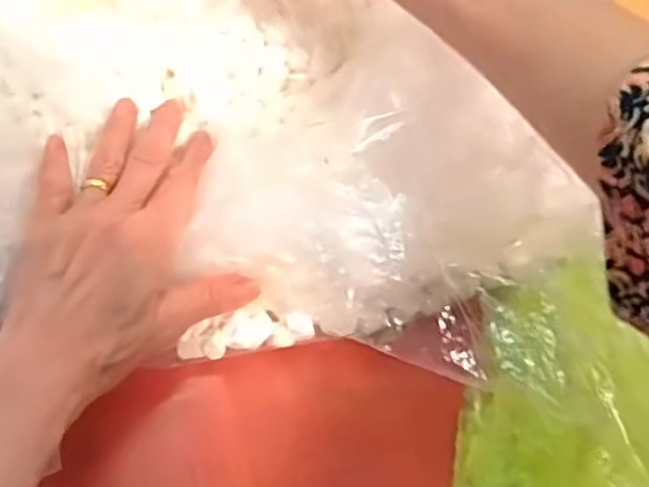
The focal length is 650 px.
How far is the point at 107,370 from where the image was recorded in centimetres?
27.2

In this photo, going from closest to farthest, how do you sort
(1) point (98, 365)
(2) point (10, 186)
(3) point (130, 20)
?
(1) point (98, 365)
(2) point (10, 186)
(3) point (130, 20)

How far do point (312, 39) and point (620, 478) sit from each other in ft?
0.860

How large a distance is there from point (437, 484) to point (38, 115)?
277 mm

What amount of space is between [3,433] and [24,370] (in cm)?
2.5

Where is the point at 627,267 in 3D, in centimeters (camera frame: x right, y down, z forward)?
(10.5, 0.7, 25.6)

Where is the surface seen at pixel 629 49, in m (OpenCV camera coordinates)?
(0.102, -0.067, 0.237)

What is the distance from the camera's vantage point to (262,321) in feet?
1.124

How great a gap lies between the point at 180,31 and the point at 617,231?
0.803 ft

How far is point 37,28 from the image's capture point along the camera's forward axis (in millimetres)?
335

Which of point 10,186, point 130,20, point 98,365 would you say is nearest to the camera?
point 98,365

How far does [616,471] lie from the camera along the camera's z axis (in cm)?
32.6

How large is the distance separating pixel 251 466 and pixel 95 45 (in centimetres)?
24.0

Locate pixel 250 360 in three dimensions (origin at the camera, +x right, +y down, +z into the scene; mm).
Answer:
(-41, 61, 348)

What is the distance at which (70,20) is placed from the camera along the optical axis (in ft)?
1.131

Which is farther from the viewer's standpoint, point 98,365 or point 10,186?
point 10,186

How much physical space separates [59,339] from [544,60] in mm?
217

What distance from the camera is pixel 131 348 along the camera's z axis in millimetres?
283

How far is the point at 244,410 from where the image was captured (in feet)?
1.098

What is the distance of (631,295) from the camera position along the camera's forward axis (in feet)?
0.855

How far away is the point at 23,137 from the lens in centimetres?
32.0

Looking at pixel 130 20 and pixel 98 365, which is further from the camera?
pixel 130 20
